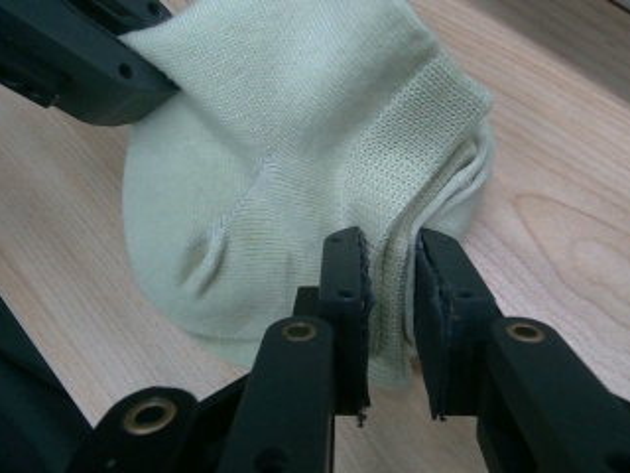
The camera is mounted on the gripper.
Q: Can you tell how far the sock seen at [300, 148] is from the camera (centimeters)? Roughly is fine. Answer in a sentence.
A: Judging by eye, the sock seen at [300, 148] is 9 centimetres from the camera.
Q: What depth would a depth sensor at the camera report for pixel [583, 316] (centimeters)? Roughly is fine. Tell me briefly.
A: The range from the camera to pixel [583, 316] is 11 centimetres.
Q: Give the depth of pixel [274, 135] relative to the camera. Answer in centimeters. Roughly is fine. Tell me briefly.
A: The camera sees pixel [274, 135] at a depth of 8 centimetres.
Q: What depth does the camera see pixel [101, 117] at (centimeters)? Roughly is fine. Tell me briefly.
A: Pixel [101, 117] sits 10 centimetres from the camera.
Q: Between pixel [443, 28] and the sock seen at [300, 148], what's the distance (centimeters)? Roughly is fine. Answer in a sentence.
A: The segment joining pixel [443, 28] and the sock seen at [300, 148] has a length of 9 centimetres.
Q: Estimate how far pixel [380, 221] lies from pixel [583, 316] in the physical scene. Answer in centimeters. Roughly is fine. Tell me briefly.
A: Pixel [583, 316] and pixel [380, 221] are 7 centimetres apart.
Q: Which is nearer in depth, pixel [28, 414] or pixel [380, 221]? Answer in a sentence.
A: Comparing how far pixel [28, 414] and pixel [380, 221] are from the camera, the nearer is pixel [380, 221].
